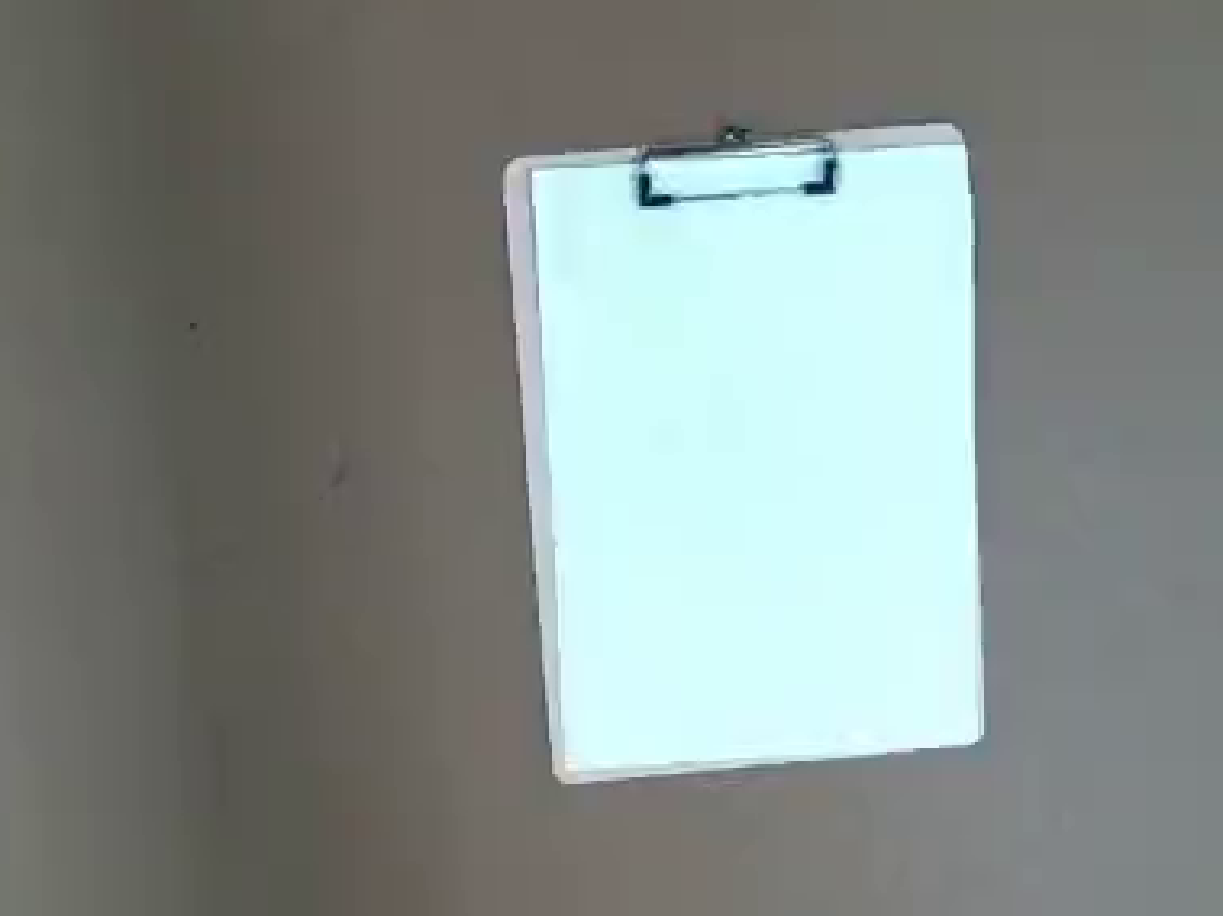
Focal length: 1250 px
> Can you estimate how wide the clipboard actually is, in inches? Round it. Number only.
9
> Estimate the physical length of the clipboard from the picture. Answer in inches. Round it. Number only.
12
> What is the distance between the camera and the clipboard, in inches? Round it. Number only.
24
